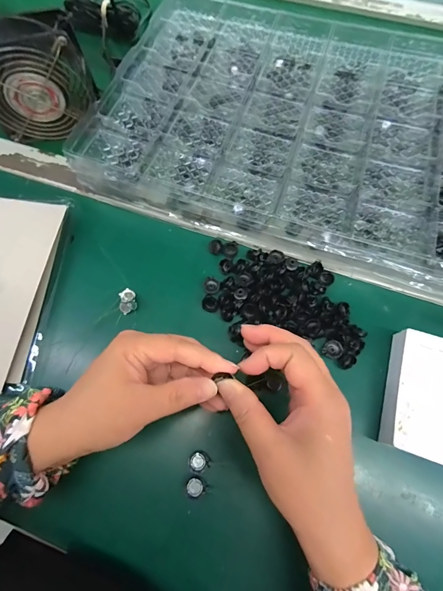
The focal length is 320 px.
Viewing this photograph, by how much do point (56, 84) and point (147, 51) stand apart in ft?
0.428

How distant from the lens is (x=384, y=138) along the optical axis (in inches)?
14.07

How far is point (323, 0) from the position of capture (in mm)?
499

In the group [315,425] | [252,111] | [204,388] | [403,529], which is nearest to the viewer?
[315,425]

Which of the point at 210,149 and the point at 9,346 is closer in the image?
the point at 9,346

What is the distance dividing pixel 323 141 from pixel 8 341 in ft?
1.233

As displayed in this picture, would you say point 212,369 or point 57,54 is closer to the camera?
point 212,369

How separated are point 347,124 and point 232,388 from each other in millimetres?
325

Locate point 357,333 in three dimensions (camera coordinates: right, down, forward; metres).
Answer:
(0.126, 0.035, 0.304)

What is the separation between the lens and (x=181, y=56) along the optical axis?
1.317 feet

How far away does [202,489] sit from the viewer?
0.260m

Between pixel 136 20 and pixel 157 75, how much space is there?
0.161 meters

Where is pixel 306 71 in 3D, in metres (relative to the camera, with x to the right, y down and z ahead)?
(0.105, -0.278, 0.395)

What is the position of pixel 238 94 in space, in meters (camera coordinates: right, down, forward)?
(0.020, -0.242, 0.382)

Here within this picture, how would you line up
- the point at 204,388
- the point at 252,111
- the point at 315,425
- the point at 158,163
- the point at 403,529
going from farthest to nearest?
the point at 252,111, the point at 158,163, the point at 403,529, the point at 204,388, the point at 315,425

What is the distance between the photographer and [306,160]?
1.127ft

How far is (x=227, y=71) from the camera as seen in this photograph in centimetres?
39.8

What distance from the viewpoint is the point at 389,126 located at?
1.193 ft

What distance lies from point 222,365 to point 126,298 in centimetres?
13.8

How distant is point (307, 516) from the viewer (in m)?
0.185

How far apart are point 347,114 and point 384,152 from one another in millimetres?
66

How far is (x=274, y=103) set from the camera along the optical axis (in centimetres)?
37.5

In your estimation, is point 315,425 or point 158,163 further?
point 158,163
